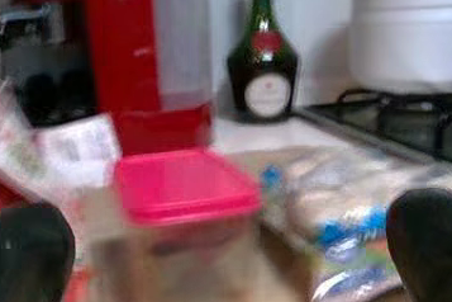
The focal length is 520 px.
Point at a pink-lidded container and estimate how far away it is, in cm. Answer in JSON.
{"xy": [190, 206], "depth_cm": 21.8}
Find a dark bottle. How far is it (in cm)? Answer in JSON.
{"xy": [263, 62], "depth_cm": 65.9}
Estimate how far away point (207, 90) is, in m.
0.575
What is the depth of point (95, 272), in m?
0.294
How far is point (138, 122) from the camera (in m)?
0.533
